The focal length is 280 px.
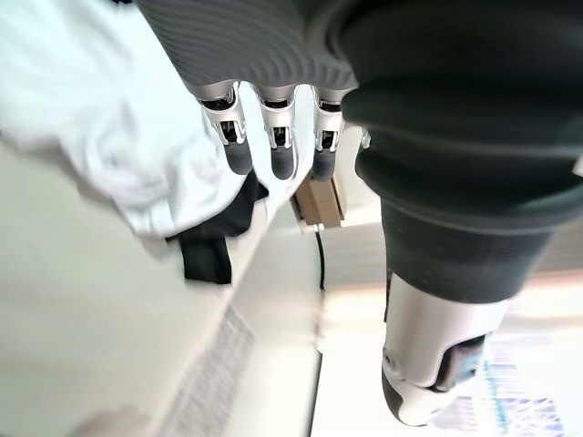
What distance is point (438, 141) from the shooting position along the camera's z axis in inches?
1.87

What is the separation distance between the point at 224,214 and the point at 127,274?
0.152m

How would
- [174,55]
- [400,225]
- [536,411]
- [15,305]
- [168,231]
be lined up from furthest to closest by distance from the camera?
1. [536,411]
2. [168,231]
3. [15,305]
4. [174,55]
5. [400,225]

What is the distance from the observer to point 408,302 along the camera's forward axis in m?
0.066

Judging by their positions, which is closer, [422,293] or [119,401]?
[422,293]

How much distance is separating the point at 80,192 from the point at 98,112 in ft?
0.266

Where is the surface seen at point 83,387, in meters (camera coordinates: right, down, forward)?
(-0.219, 0.157, 0.291)

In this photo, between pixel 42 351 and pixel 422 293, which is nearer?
pixel 422 293

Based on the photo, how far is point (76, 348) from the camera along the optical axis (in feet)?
0.924

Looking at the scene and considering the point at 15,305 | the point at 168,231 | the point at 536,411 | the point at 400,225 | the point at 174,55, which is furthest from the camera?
the point at 536,411

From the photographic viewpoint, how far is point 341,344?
2239 millimetres

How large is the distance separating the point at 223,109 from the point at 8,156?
22.7cm

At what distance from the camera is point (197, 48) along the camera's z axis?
0.243ft

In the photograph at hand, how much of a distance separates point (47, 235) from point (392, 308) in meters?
0.306

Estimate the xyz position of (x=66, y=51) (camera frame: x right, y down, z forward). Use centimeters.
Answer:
(-22.5, -17.9, 27.7)

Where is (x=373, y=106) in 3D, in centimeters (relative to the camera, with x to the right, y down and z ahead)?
(1.4, -2.4, 5.3)

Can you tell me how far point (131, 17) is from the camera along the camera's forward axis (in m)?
0.321

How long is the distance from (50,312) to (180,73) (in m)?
0.282

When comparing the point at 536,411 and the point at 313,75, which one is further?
the point at 536,411

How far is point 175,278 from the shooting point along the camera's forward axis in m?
0.378

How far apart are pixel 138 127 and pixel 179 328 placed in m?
0.256

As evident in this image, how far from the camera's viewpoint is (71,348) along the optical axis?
0.913 ft

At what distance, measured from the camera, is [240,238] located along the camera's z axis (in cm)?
52.6
